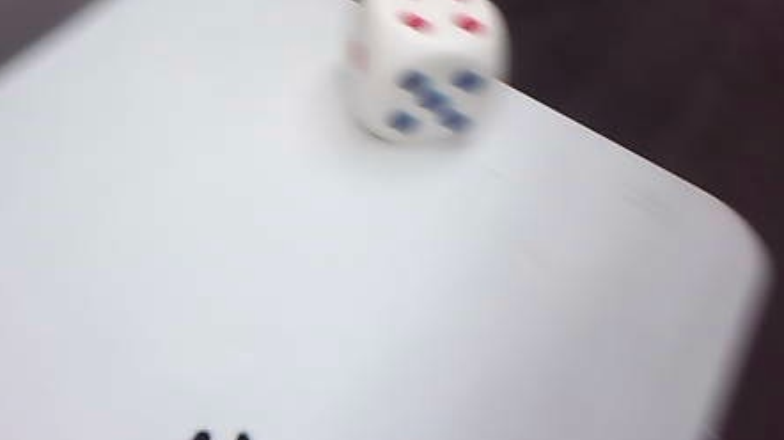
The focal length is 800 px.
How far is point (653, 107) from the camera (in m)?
1.622
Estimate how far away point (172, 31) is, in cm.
57.0
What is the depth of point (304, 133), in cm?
51.7
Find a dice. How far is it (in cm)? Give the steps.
Location: (430, 50)
Opposite edges: (346, 55), (508, 55)
Size in the image = 508 - 346 = 162 px
Physical size ≈ 9.9 cm
Distance = focal length * physical size / size in the image = 800 * 9.9 / 162 = 48.9 cm
